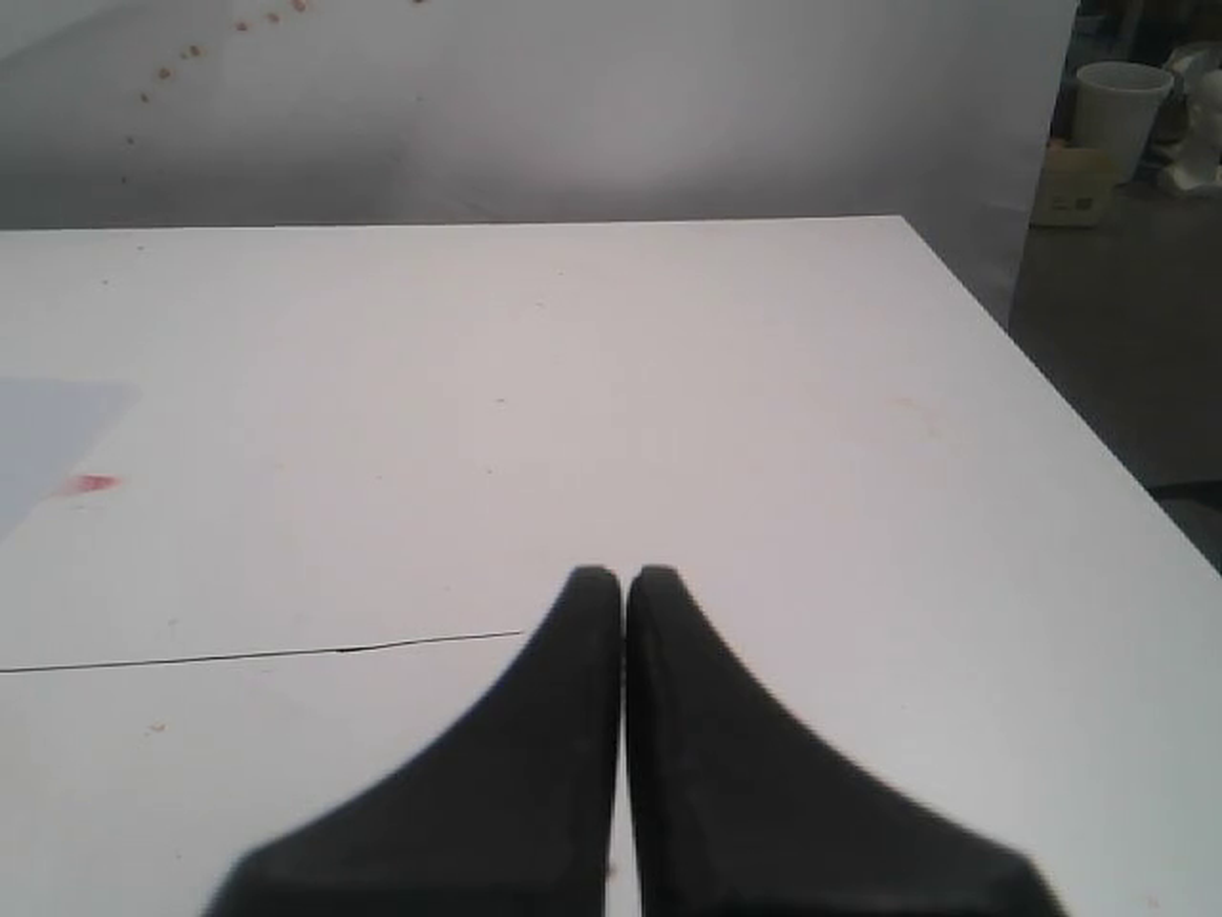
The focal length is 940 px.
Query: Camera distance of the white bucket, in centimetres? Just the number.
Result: 277.4
